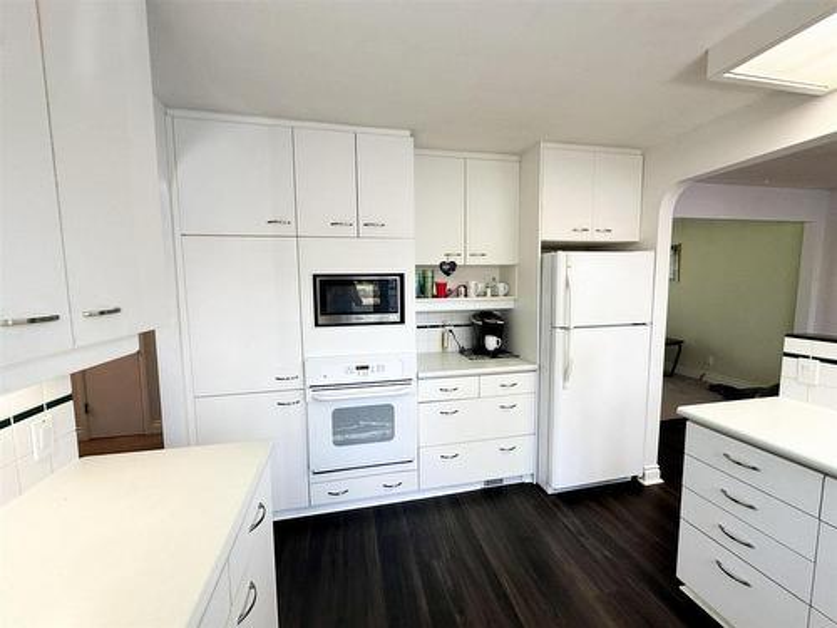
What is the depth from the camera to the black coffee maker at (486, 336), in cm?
301.0
